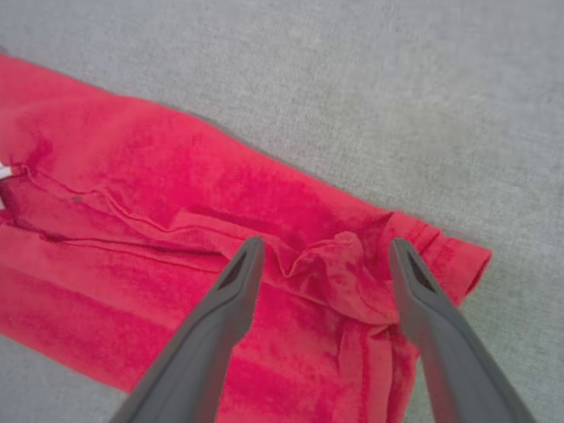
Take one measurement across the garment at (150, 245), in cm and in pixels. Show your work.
Real size ~ 15.7 cm
Edge pixels: (92, 376), (206, 124)
Size in the image = sqrt((206 - 92)**2 + (376 - 124)**2) = 277 px
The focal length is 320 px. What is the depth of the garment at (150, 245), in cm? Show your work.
Distance = focal length * real size / size in the image = 320 * 15.7 / 277 = 18.1 cm
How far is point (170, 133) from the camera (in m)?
0.186
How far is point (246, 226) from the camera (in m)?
0.174
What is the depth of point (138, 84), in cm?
21.8
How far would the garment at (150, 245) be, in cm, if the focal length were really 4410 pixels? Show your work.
Distance = focal length * real size / size in the image = 4410 * 15.7 / 277 = 250.0 cm
